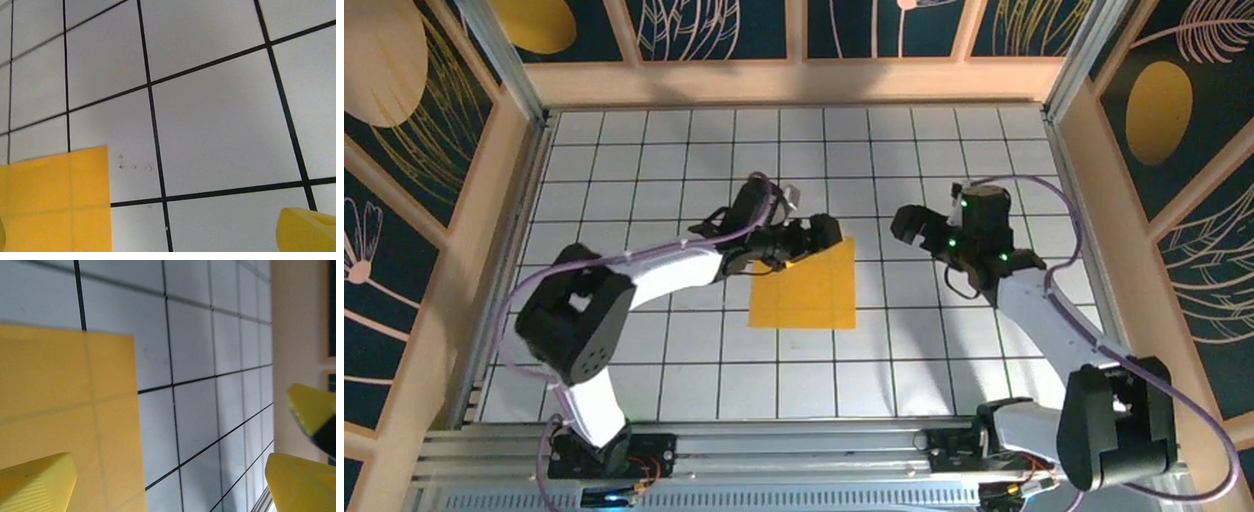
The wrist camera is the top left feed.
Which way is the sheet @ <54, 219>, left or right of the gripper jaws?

Left

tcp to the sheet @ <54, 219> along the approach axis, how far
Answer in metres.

Around 0.139 m

